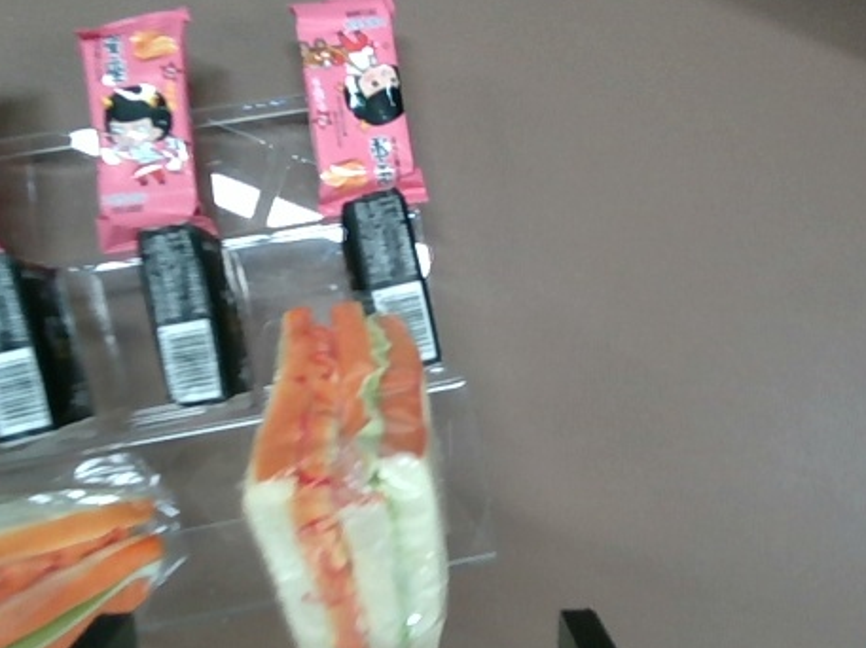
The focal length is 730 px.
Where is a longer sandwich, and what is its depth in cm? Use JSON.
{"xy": [343, 514], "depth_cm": 19.1}
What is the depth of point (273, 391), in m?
0.227
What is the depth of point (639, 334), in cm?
45.6
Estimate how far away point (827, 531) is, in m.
0.468
